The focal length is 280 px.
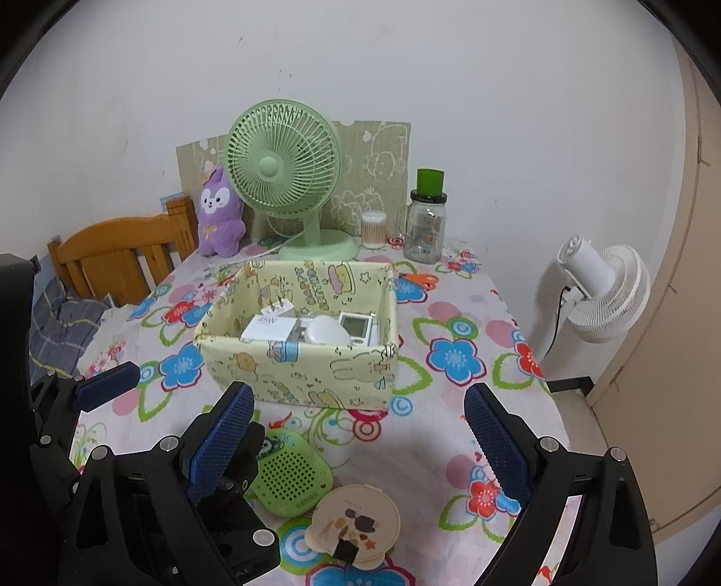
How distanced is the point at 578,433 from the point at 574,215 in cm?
97.8

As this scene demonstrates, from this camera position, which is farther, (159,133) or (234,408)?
(159,133)

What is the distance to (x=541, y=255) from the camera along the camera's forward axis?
2.184 feet

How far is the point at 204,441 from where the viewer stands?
70 millimetres

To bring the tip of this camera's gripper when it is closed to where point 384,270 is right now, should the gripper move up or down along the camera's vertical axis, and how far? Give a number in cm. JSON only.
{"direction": "up", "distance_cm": 8.5}

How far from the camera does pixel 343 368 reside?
23.5 cm

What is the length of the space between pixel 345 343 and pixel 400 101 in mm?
532

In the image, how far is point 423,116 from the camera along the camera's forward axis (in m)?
0.493

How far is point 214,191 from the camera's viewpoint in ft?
1.782

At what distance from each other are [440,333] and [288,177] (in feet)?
1.082

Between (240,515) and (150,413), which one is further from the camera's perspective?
(150,413)

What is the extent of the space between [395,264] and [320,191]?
21.0 centimetres

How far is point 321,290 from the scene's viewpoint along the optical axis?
36.4cm

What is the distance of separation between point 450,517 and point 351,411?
15.4cm

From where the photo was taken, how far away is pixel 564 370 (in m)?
0.993

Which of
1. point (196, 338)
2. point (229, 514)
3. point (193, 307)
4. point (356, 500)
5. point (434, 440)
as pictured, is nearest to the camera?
point (229, 514)

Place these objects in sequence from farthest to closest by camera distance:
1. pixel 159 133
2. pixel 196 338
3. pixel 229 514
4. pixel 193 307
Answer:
pixel 159 133, pixel 193 307, pixel 196 338, pixel 229 514

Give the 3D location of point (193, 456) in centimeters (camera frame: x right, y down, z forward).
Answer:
(-4.8, 4.3, 6.2)

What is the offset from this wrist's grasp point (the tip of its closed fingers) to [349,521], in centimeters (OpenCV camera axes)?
(-0.8, 14.0, 5.2)

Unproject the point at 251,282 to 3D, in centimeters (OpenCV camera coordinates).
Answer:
(-14.3, -3.5, 35.1)

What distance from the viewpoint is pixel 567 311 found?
1.911 ft

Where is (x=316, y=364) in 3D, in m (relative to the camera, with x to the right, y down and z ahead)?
(-0.036, 0.048, 0.234)

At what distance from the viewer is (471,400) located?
0.108m

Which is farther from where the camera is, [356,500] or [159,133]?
[159,133]

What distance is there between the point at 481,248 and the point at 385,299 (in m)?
0.495

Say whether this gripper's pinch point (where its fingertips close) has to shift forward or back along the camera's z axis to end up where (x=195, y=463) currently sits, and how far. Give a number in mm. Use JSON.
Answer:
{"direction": "back", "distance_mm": 68}

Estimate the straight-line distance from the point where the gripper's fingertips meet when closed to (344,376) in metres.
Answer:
0.116
